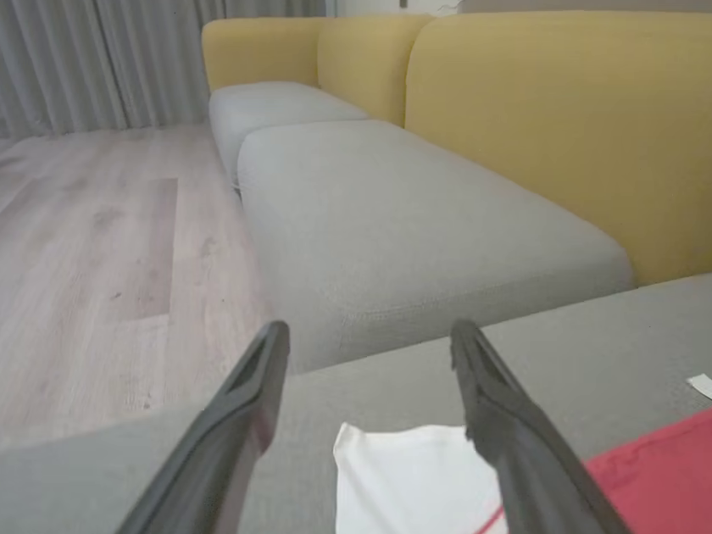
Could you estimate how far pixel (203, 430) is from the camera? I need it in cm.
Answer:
7.1 cm
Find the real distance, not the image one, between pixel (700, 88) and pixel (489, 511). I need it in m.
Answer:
0.687 m
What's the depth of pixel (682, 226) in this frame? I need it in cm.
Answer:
64.5 cm
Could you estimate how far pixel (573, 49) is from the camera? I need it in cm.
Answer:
81.8 cm
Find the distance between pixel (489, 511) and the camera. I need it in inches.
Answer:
10.1 in
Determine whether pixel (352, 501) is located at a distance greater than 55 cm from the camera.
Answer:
No
